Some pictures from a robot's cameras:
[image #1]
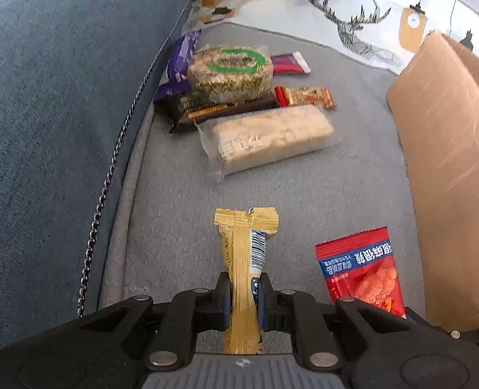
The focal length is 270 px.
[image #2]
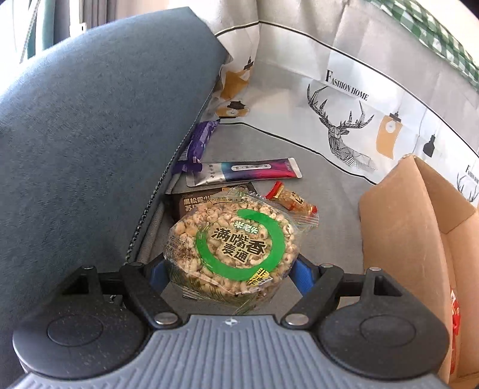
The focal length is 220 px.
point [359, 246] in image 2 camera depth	28.3 cm
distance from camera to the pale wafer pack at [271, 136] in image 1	22.1 cm
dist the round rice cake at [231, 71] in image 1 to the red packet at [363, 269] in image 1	19.6 cm
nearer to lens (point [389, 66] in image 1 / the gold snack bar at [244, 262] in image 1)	The gold snack bar at [244, 262] in image 1
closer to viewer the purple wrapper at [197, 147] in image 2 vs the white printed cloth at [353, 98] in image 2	The purple wrapper
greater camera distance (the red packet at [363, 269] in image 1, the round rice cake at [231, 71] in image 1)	The round rice cake
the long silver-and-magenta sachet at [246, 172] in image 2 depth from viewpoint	30.1 cm
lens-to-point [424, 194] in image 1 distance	23.0 cm
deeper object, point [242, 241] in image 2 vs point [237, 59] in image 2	Point [237, 59] in image 2
